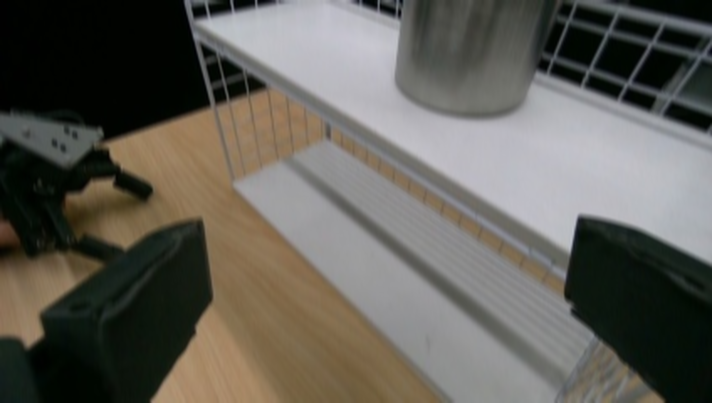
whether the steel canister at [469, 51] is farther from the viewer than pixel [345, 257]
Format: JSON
{"result": false}
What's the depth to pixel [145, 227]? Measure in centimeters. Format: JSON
{"result_cm": 41.2}
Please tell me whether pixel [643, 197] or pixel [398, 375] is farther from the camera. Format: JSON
{"result": "pixel [398, 375]"}
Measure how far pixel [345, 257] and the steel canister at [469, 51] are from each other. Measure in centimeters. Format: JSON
{"result_cm": 23.7}
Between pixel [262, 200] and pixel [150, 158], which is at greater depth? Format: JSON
{"result": "pixel [150, 158]"}
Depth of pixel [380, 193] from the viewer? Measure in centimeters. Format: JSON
{"result_cm": 44.1}
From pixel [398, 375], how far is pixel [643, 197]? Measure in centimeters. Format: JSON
{"result_cm": 22.5}
